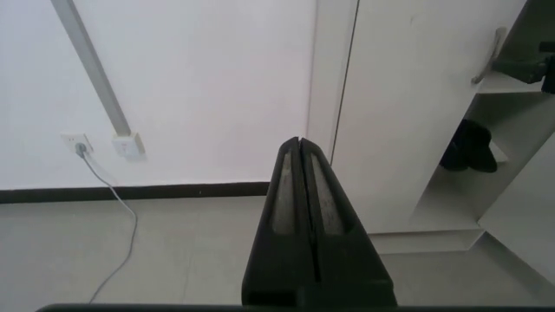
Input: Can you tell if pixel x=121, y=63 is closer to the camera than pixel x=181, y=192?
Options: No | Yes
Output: Yes
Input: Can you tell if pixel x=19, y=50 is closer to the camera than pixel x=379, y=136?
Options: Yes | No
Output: No
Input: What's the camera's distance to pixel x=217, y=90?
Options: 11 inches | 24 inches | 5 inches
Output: 24 inches
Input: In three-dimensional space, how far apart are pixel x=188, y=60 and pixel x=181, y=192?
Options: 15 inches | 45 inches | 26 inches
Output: 15 inches
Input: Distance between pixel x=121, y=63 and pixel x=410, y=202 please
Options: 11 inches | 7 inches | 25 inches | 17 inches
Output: 25 inches
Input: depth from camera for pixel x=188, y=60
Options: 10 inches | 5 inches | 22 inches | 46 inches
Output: 22 inches
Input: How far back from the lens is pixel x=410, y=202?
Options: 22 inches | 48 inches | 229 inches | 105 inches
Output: 22 inches
